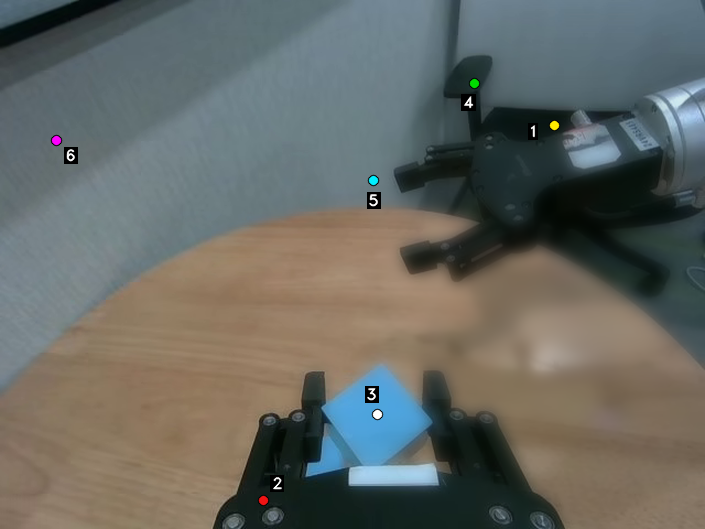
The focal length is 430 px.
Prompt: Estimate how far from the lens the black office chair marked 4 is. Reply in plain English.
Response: Roughly 105 cm from the viewpoint.

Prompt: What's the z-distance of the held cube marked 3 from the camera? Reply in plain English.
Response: Roughly 15 cm from the viewpoint.

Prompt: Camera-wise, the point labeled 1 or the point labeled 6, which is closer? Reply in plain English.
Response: The point labeled 6 is nearer.

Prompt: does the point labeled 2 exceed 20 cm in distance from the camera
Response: No

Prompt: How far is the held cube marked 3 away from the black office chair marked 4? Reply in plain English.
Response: About 107 cm apart.

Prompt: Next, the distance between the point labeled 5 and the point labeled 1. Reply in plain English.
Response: ~55 cm

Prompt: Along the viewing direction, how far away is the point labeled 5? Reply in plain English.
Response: 99 cm, roughly.

